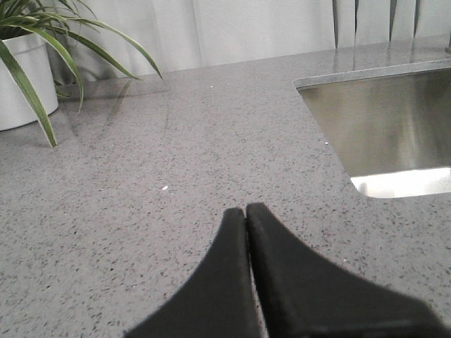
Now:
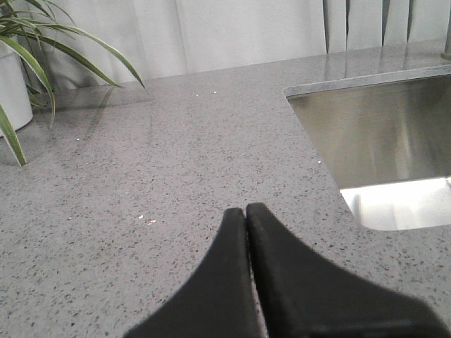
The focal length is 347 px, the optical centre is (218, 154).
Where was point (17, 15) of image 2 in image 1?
[45, 10]
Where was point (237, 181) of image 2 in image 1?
[250, 159]
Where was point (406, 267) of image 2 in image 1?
[401, 226]
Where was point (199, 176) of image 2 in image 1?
[215, 155]
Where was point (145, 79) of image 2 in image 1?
[162, 72]
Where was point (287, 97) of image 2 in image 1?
[297, 88]
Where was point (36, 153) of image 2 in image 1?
[65, 136]
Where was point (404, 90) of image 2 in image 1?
[410, 82]
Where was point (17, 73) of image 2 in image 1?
[46, 64]
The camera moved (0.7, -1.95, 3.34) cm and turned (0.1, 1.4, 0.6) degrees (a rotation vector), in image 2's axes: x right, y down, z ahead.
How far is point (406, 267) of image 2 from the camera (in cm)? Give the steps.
Same point in image 1: (401, 226)
Lens distortion: small
With the camera's turn undone = (401, 226) rotated by (-0.1, -1.4, -0.6) degrees = (391, 224)
Shift in y = 224 − 267 = -43 px
Pixels from centre = 224 − 154 = 70 px
Depth = (focal length × move down − pixels from centre × move ahead) ÷ shift = (347 × (-1.95) − 70 × 3.34) ÷ (-43) = (-676.65 − 233.8) ÷ (-43) = -910.45 ÷ (-43) = 21.2 cm
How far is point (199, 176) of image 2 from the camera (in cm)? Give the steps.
Same point in image 1: (215, 155)
Lens distortion: small
With the camera's turn undone = (215, 155) rotated by (-0.1, -1.4, -0.6) degrees = (207, 156)
Shift in y = 156 − 176 = -20 px
Pixels from centre = 156 − 154 = 2 px
Depth = (focal length × move down − pixels from centre × move ahead) ÷ shift = (347 × (-1.95) − 2 × 3.34) ÷ (-20) = (-676.65 − 6.68) ÷ (-20) = -683.33 ÷ (-20) = 34.2 cm
